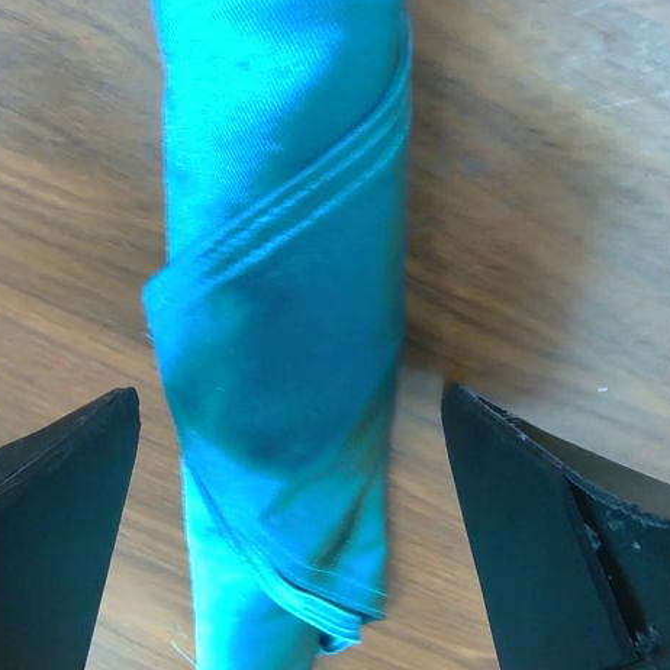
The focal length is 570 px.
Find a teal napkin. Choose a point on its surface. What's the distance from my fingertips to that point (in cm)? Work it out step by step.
Where the fingertips would meet: pixel (289, 399), depth ≈ 14.9 cm
Teal napkin: pixel (274, 303), depth ≈ 11.0 cm
Forward = object depth − fingertip depth = 11.0 − 14.9 = -3.9 cm
Right of the fingertips ≈ -0.2 cm
Down from the fingertips ≈ -2.3 cm
Total distance = √(forward² + right² + down²) = √((-3.9)² + (-0.2)² + (-2.3)²) = 4.5 cm
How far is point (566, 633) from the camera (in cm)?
8.4
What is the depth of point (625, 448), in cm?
14.8
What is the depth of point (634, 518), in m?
0.068
